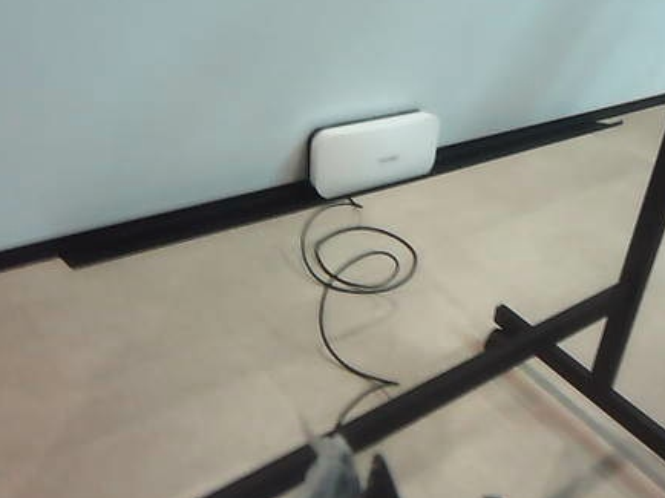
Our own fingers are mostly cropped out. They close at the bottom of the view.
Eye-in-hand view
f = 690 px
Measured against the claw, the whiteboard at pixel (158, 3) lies left.
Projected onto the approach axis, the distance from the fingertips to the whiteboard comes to 403 mm.
